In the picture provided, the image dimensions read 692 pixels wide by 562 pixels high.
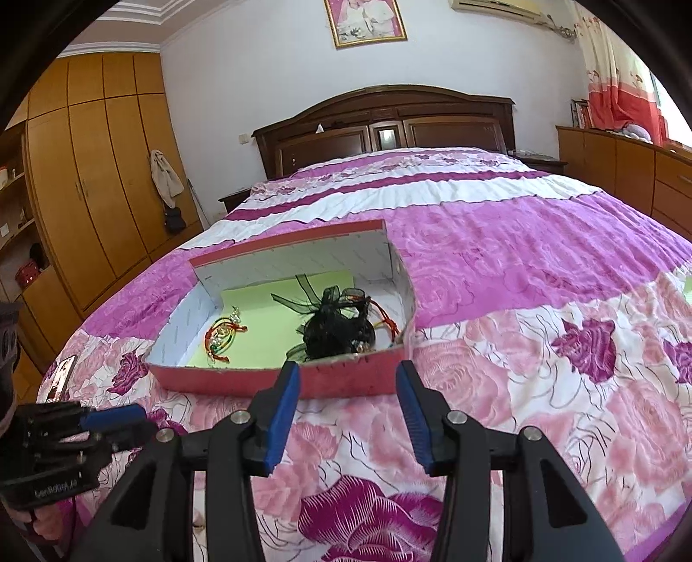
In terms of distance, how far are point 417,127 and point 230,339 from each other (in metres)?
1.89

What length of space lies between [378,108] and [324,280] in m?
1.88

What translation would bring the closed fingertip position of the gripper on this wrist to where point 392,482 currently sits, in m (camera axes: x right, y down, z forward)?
(0.027, 0.075, 0.004)

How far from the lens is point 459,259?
320 mm

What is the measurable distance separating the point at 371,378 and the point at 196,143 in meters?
2.66

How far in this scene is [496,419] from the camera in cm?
14.8

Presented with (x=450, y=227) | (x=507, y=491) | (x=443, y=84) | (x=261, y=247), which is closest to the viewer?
(x=507, y=491)

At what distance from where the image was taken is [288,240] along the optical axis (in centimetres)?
29.8

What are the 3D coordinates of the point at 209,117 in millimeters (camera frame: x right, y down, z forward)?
(-1214, -1624, 1704)

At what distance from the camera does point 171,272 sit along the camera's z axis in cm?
57.9

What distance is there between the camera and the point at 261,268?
0.33m

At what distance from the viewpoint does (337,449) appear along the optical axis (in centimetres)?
16.4

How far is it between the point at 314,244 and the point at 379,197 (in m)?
0.47

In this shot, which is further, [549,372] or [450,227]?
[450,227]

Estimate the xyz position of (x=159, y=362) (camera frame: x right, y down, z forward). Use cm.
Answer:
(-21.7, 7.1, 24.6)

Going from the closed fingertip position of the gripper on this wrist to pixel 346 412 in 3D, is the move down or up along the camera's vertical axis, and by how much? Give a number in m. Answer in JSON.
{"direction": "down", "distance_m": 0.049}

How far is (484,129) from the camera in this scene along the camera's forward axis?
143.7cm

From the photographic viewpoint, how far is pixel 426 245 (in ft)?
1.23

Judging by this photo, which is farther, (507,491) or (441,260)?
(441,260)

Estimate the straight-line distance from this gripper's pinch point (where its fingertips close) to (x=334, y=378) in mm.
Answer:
62

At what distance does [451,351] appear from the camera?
21.0 centimetres

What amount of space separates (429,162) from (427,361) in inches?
48.37

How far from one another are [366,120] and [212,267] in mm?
1865

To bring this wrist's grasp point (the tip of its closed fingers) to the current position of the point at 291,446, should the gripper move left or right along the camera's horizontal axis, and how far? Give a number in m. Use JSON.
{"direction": "left", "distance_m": 0.042}

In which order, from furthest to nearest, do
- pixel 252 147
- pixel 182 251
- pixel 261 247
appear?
pixel 252 147 → pixel 182 251 → pixel 261 247

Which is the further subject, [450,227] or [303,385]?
[450,227]

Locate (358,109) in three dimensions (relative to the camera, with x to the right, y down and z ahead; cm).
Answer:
(8.5, -141.6, 159.3)
